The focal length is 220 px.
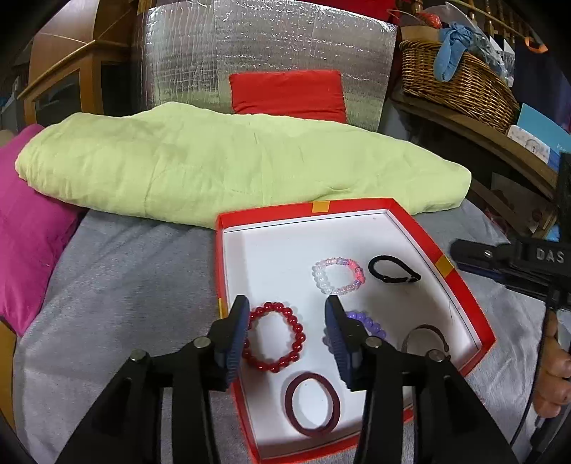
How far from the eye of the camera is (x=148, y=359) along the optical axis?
6.5 centimetres

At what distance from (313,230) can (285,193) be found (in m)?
0.061

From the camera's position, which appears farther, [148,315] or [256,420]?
[148,315]

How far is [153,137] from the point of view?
258 millimetres

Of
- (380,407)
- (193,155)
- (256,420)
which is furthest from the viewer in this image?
(193,155)

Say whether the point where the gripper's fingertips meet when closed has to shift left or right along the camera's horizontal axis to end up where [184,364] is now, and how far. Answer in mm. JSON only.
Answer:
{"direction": "left", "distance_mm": 36}

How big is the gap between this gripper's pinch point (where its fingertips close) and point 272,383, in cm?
7.8

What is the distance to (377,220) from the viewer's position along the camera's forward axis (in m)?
0.313

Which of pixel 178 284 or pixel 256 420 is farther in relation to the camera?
pixel 178 284

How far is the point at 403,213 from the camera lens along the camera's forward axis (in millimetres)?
297

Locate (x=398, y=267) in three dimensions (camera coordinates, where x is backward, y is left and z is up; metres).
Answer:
(-0.246, -0.141, -0.028)

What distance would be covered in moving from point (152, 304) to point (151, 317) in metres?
0.015

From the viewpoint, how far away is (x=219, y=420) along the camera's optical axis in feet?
0.409

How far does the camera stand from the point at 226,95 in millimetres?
650

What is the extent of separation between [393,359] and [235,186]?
0.250 metres

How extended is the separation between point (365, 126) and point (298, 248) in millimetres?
813

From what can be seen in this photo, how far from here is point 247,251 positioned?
255 millimetres

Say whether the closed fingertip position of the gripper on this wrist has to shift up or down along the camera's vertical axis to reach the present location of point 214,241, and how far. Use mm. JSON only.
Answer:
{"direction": "up", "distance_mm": 40}

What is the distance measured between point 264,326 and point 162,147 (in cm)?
25.4

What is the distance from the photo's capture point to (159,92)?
0.577 meters

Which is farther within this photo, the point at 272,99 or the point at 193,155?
the point at 272,99

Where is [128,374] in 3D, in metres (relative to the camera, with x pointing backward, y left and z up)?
(-0.055, 0.058, -0.048)

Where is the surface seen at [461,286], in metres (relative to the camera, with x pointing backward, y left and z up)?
(-0.200, -0.215, -0.051)

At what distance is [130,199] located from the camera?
8.53 inches

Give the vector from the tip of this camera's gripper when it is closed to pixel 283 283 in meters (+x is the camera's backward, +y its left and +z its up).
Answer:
(-0.093, 0.002, -0.005)

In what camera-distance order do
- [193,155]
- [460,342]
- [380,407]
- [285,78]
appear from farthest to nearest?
[285,78] → [193,155] → [460,342] → [380,407]

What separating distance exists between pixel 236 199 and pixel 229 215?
0.022m
